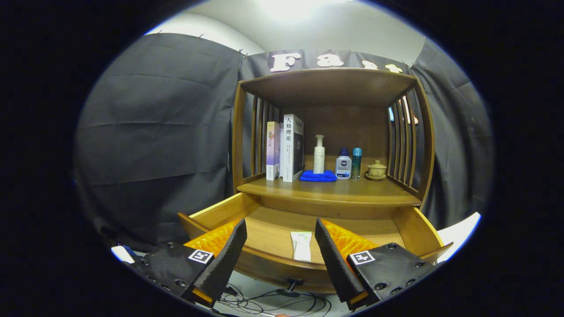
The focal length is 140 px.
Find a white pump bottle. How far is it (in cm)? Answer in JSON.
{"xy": [320, 150], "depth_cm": 55.8}
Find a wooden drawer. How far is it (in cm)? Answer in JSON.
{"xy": [386, 225], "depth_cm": 32.0}
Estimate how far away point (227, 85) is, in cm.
94.1
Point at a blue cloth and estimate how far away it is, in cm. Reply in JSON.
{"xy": [326, 177], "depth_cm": 50.0}
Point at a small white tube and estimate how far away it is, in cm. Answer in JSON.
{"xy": [300, 236], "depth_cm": 32.2}
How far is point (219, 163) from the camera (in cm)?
90.4
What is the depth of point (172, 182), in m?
0.65
